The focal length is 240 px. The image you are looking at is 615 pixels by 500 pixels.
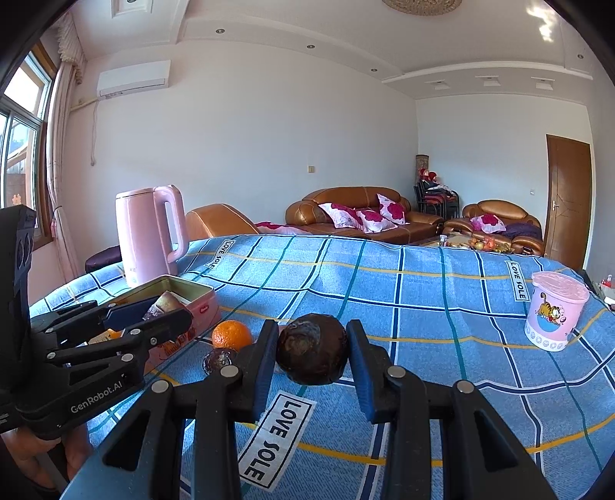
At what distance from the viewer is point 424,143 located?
3738mm

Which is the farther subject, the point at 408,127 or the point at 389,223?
the point at 408,127

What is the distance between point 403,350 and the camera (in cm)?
24.0

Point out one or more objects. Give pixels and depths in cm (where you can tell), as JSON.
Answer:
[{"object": "small dark fruit", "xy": [219, 360], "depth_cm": 20.9}, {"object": "pink cartoon cup", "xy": [555, 314]}]

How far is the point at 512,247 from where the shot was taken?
1.971 m

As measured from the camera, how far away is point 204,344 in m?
0.265

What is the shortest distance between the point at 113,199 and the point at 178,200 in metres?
2.077

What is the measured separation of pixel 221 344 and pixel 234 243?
1.131 ft

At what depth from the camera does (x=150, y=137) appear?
1.674 meters

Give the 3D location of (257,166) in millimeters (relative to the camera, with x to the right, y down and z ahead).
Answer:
(-584, -1085, 2416)

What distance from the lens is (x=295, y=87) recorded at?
2.345 m

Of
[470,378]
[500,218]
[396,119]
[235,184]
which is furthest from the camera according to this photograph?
[396,119]

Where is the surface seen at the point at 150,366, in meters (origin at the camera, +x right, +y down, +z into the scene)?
(-0.186, 0.118, 0.208)

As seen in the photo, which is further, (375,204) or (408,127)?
(408,127)

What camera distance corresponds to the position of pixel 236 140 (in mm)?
2197

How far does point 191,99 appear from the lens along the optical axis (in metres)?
1.770

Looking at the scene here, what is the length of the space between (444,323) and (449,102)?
4.749 m

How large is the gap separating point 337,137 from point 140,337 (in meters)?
3.318
